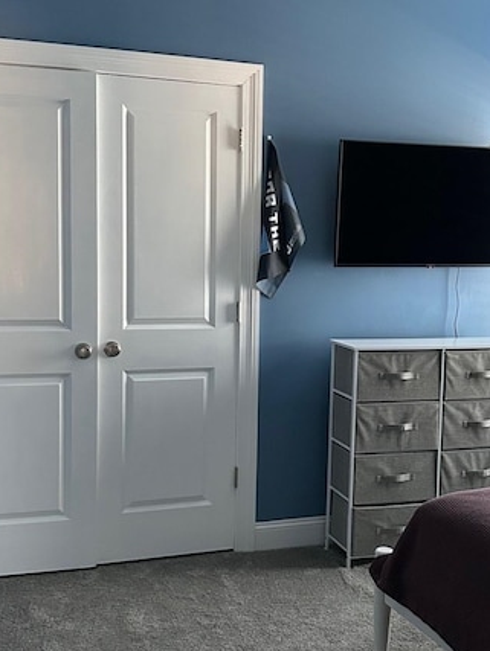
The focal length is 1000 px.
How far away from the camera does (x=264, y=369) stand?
14.6ft

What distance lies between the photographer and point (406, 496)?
14.1ft

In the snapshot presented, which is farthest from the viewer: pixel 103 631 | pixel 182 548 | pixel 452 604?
pixel 182 548

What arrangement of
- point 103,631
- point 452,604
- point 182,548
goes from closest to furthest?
point 452,604 < point 103,631 < point 182,548

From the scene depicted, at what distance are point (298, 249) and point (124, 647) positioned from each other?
5.93ft

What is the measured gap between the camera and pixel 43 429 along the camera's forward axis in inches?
163

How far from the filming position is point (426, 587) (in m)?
2.93

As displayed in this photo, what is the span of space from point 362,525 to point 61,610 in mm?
1285

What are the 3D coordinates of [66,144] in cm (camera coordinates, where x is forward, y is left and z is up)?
(405, 71, 72)

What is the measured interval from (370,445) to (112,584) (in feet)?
3.93

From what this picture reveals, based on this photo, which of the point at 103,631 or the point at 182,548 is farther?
the point at 182,548

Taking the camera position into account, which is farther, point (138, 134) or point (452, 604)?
point (138, 134)

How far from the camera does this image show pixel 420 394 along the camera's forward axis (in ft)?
13.9

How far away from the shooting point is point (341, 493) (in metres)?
4.37

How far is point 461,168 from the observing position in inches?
174

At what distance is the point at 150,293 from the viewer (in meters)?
4.22

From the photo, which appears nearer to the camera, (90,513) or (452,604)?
(452,604)

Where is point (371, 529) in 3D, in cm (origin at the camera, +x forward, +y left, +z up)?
(426, -55, -88)

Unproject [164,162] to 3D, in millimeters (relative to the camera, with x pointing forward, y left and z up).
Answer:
(4179, 331, 676)

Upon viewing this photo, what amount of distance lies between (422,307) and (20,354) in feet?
6.00

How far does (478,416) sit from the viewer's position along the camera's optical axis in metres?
4.34

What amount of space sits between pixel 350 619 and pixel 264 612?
325 mm

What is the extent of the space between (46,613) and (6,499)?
1.85 feet
